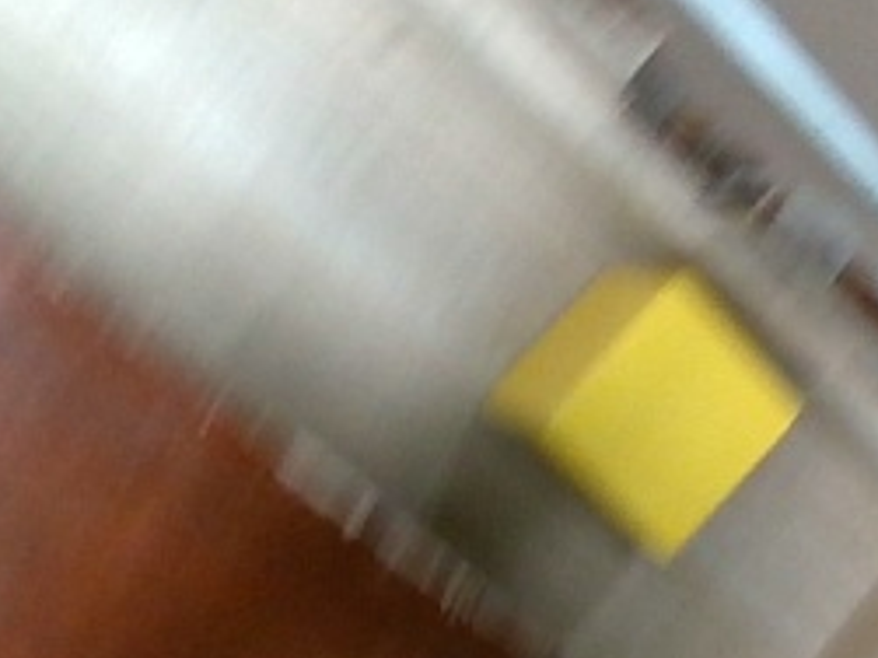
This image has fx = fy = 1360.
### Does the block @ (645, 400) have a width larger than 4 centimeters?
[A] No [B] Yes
[B]

